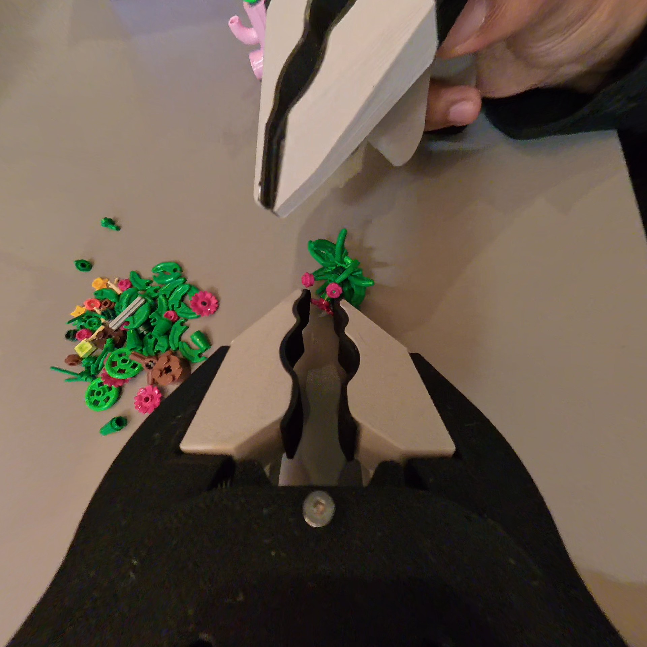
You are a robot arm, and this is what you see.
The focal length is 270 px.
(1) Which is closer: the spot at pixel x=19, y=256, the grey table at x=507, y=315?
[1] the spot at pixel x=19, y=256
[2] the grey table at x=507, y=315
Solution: [2]
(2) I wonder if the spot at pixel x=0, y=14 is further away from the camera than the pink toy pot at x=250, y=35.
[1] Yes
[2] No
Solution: [1]
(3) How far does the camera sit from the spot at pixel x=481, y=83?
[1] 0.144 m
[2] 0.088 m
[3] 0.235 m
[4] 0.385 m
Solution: [1]
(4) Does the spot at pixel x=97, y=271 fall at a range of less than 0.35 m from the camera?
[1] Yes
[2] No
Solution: [1]
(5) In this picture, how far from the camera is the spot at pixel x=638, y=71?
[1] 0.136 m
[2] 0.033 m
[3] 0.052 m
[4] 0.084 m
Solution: [1]
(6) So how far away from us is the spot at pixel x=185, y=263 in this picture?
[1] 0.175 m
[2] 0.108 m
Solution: [1]
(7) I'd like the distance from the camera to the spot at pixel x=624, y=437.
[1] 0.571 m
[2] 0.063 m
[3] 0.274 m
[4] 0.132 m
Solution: [4]
